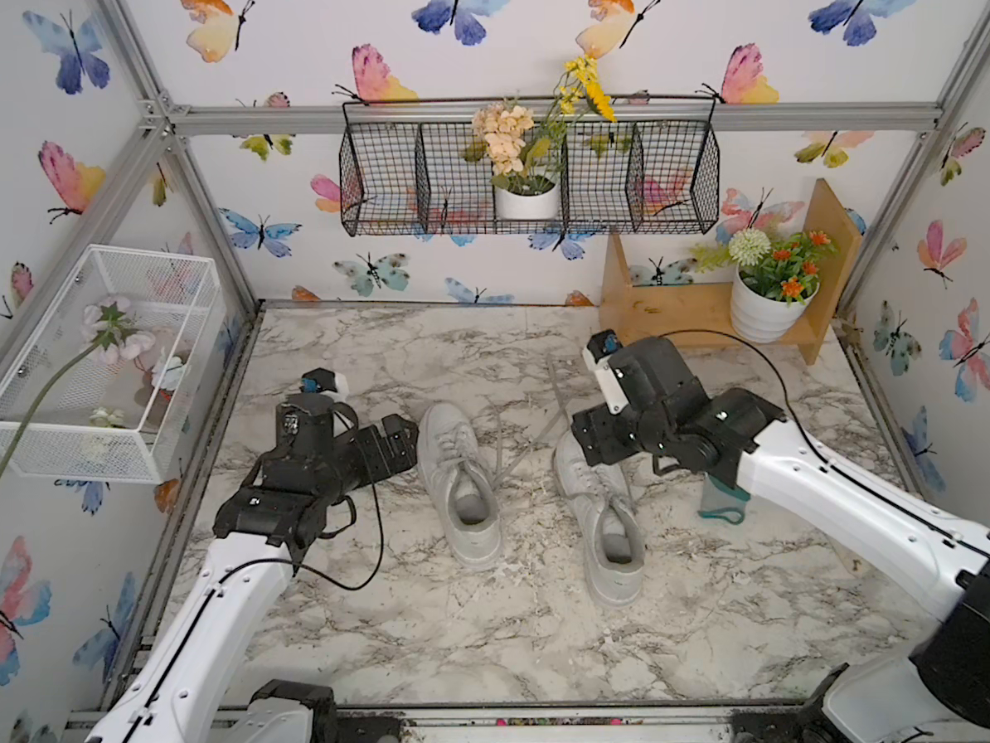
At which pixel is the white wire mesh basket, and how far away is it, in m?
(142, 331), 0.766 m
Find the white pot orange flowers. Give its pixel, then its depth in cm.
(774, 278), 99.9 cm
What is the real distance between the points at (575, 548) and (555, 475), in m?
0.118
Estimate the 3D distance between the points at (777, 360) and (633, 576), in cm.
56.8
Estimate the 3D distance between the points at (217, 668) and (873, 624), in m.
0.819
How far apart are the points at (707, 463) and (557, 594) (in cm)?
41.4
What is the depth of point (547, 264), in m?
1.161
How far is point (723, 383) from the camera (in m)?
1.119
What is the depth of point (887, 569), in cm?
47.9
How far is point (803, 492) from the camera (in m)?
0.513
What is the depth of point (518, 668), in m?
0.819
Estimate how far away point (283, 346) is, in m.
1.173
